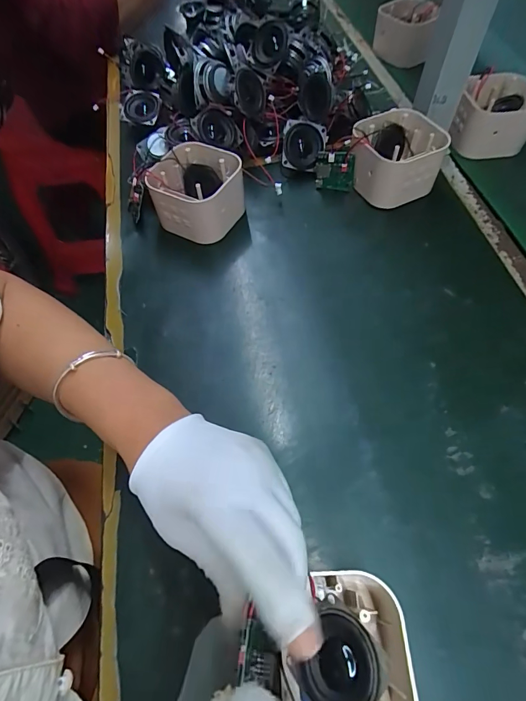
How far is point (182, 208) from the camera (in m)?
0.412
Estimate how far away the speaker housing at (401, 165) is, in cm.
45.2
